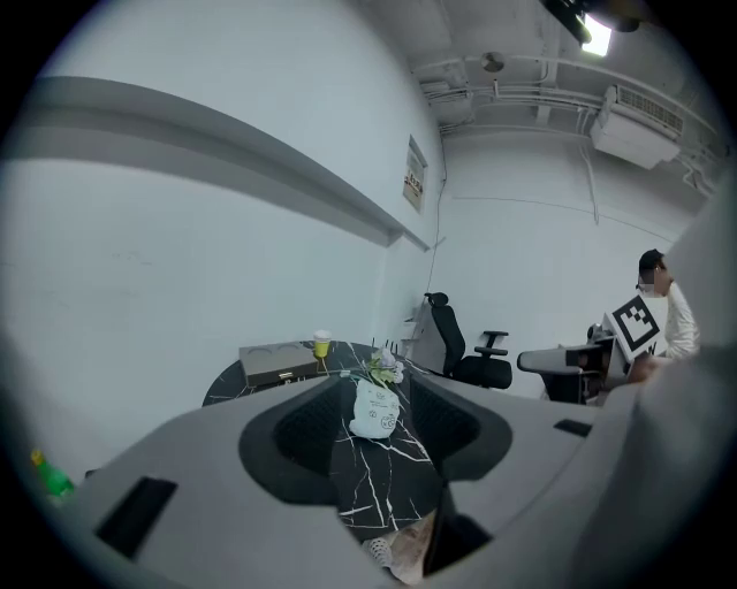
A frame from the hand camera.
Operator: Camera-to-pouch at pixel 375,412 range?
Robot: 37.1cm or so.
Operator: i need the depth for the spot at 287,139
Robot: Its depth is about 41.8cm.
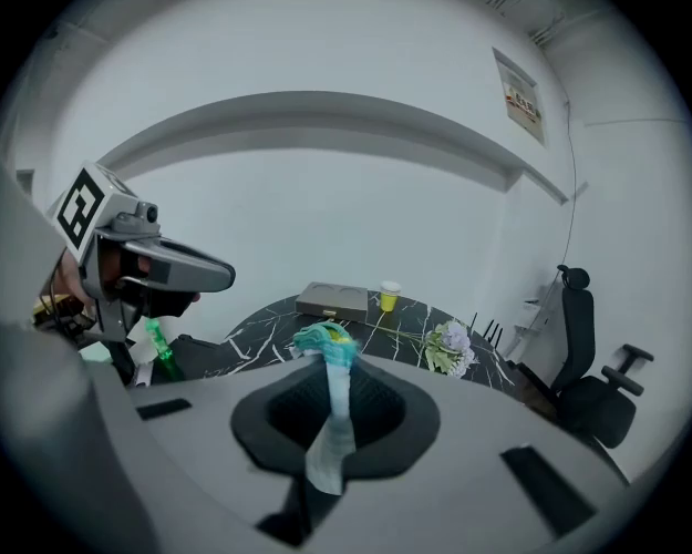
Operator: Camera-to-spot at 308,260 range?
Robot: 71.8cm or so.
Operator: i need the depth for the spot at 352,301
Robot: Its depth is about 56.7cm.
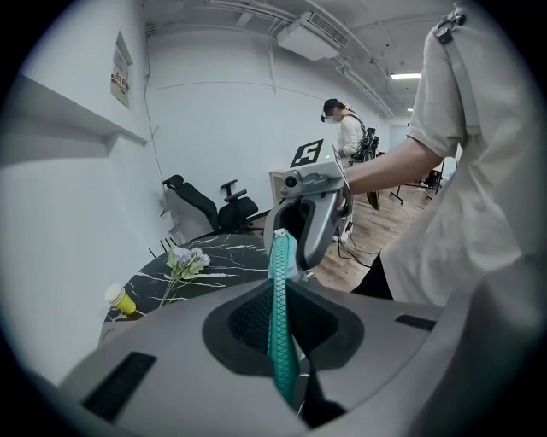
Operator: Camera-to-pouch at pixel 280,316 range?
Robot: 8.8cm or so.
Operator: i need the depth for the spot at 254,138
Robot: Its depth is about 170.6cm.
